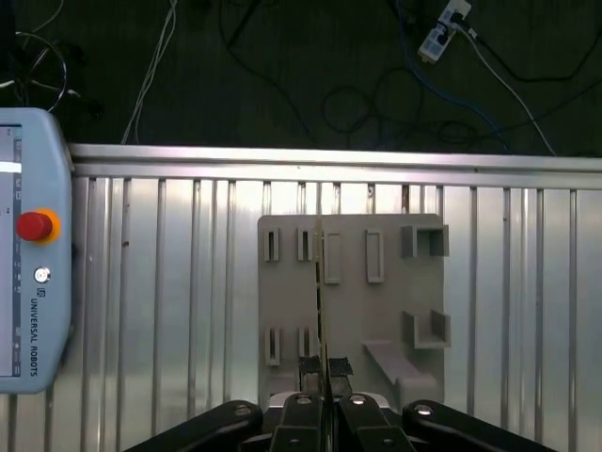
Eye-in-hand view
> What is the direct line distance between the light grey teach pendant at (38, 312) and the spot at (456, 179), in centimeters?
Looks like 47.4 cm.
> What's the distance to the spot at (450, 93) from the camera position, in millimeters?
About 1280 mm from the camera.
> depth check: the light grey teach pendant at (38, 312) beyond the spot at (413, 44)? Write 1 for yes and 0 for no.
0
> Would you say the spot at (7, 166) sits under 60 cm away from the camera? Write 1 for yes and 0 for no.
1
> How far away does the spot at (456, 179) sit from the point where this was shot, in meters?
It's about 0.429 m away.
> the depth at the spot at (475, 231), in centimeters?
About 42.8 cm from the camera.
